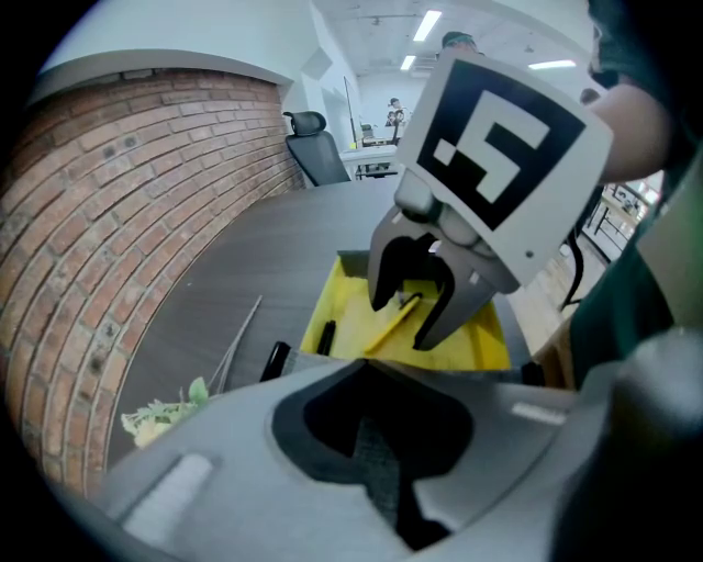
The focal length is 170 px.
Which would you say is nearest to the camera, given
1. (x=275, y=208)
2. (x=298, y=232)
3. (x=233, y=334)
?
(x=233, y=334)

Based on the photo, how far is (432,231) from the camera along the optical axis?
0.347ft

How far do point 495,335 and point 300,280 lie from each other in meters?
0.29

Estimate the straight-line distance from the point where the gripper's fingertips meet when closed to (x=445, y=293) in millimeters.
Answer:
72

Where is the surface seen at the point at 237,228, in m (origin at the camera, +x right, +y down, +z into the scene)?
(-0.442, -0.186, 0.525)

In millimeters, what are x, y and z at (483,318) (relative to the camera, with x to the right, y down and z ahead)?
(147, 47, 163)

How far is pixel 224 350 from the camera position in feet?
0.68

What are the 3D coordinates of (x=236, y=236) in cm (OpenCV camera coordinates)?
(-40.3, -14.2, 47.7)

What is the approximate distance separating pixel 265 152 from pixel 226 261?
0.77 m

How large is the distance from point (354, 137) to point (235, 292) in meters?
2.44

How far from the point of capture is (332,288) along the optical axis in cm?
21.8

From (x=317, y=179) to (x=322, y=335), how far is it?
0.92 meters

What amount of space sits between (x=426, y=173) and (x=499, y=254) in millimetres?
49

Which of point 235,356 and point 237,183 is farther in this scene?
point 237,183

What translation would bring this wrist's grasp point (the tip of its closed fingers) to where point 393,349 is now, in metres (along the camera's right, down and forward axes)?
(0.034, 0.028, 0.069)

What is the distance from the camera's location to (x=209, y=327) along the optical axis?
0.24 m

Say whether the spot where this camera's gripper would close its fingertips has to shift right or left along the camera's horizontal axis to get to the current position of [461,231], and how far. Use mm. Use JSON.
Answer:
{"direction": "right", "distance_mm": 47}

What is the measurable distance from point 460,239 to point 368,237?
10.90 inches

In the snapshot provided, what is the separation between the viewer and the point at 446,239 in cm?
9.8

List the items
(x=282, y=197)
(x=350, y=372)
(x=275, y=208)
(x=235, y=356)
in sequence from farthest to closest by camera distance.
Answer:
(x=282, y=197) → (x=275, y=208) → (x=235, y=356) → (x=350, y=372)

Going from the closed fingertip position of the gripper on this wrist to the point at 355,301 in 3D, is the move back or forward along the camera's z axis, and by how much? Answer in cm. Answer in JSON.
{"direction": "forward", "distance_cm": 12.1}

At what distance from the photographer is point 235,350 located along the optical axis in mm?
206

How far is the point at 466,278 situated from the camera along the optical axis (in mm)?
96

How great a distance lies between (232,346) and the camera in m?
0.20

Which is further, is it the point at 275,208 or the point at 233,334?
the point at 275,208

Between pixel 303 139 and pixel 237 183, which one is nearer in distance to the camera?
pixel 237 183

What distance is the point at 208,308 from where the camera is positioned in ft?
0.90
